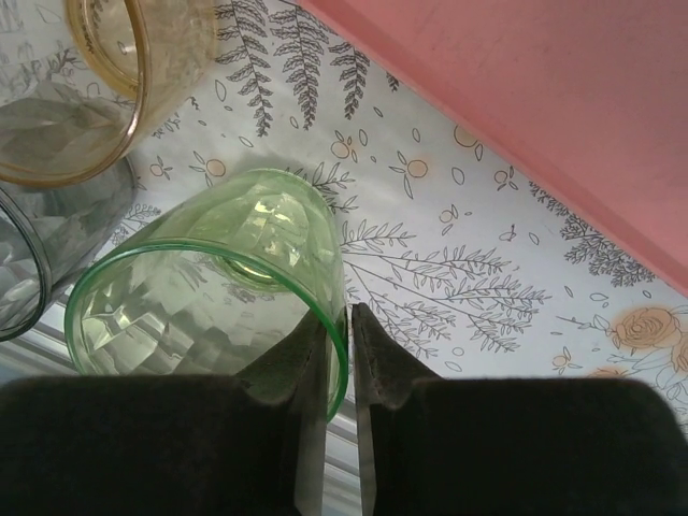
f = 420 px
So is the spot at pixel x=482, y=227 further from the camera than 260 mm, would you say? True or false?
false
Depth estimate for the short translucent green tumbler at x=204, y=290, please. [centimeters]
19.7 cm
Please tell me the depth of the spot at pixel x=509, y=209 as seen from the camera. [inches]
7.4 in
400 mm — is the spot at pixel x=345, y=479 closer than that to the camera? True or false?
true
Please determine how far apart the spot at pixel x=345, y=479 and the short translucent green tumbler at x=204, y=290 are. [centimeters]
18.6 cm
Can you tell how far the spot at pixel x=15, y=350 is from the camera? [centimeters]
25.7 cm
